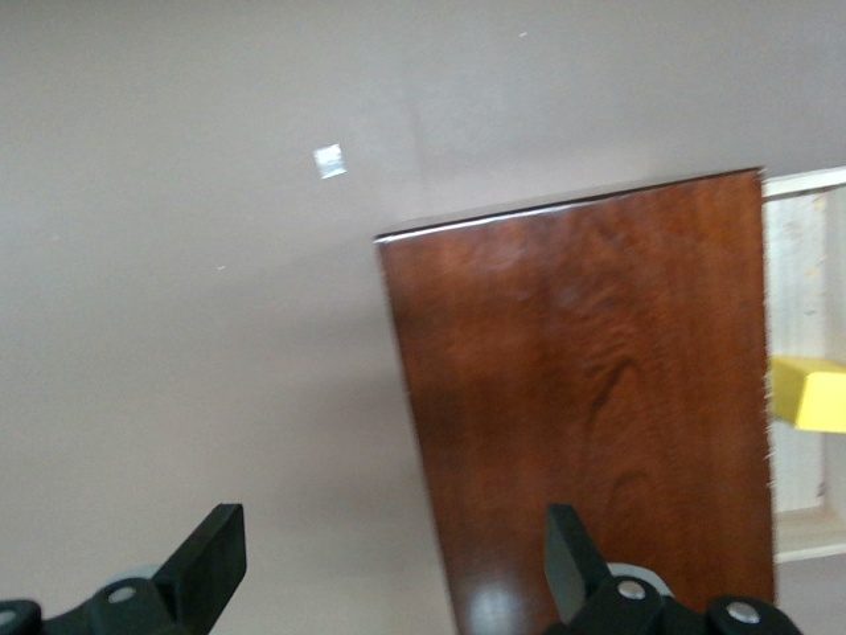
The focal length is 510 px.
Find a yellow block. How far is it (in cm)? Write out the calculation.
Position in the image: (809, 386)
Opposite edges: (808, 359), (808, 429)
Size in the image = 429 − 359 = 70 px
Physical size ≈ 6.0 cm
Depth = focal length × physical size ÷ size in the image = 510 × 6.0 ÷ 70 = 43.7 cm
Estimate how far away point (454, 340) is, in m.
0.356
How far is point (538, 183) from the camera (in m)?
0.533
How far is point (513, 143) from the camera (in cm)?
52.4
